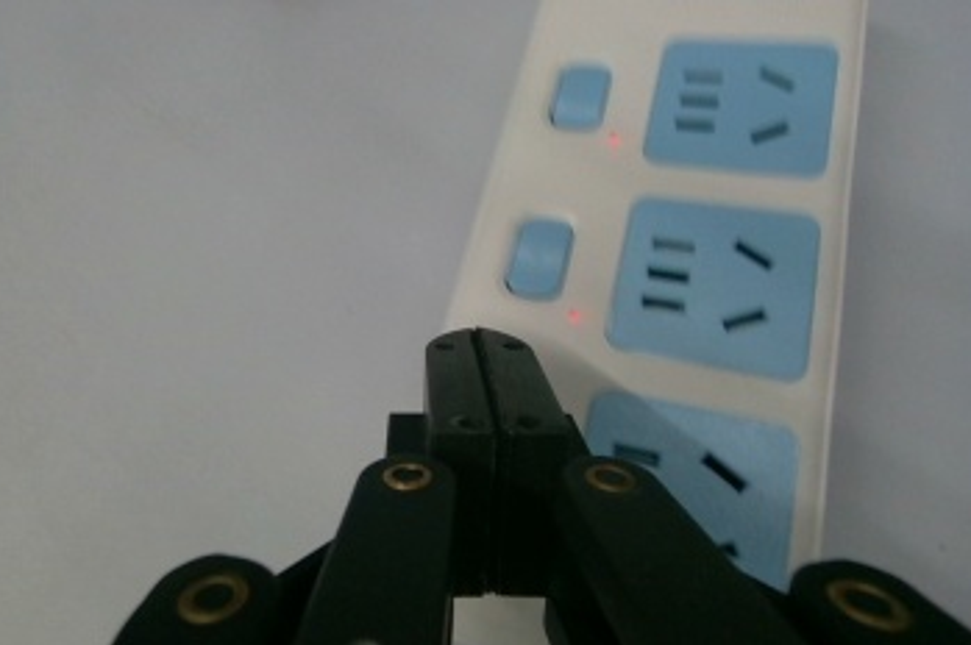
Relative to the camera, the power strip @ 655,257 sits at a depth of 12 centimeters.
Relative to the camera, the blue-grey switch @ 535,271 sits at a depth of 12 centimeters.
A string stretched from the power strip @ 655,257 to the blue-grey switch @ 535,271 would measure 2 centimeters.
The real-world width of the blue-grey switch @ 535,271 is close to 1 centimeter.
